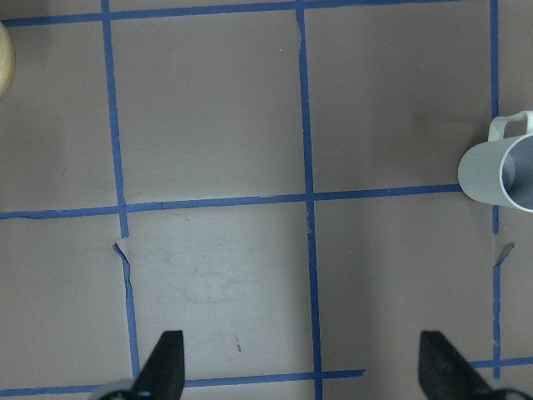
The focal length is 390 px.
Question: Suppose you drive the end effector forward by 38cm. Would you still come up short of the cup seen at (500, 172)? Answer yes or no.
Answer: no

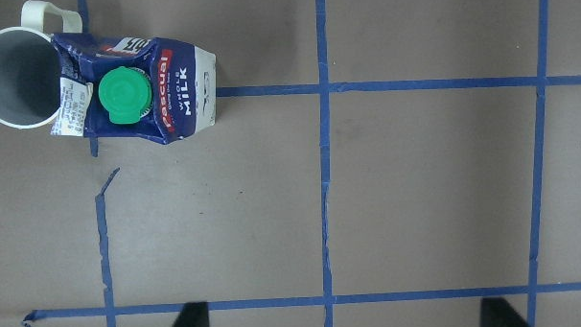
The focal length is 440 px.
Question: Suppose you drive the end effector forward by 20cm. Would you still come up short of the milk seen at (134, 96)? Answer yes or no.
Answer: no

